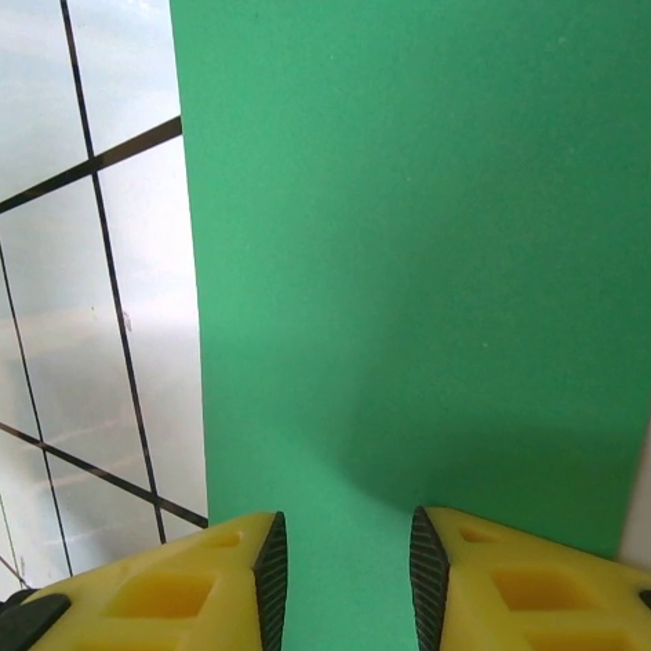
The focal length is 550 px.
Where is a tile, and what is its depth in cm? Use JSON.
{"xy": [145, 186], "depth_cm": 13.4}
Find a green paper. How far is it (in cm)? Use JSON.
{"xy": [446, 193], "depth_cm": 7.9}
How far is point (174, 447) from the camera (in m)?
0.152
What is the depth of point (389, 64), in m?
0.080
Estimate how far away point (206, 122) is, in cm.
11.3
